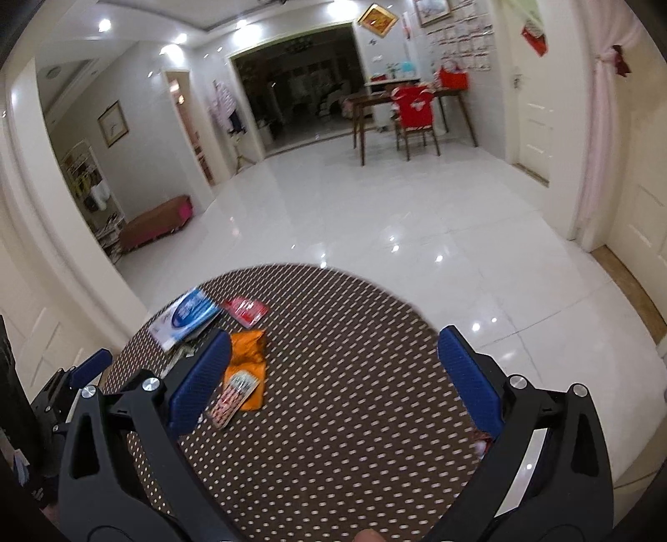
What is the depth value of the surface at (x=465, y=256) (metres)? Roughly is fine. Depth: 1.27 m.
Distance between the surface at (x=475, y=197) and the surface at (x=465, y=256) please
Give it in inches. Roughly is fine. I get 28 in.
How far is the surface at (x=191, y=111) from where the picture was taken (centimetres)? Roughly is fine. The depth is 299 cm.
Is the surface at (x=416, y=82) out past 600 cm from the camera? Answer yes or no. No.
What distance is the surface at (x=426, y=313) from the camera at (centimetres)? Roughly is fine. Around 107 cm.
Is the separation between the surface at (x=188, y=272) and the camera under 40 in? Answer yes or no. No.
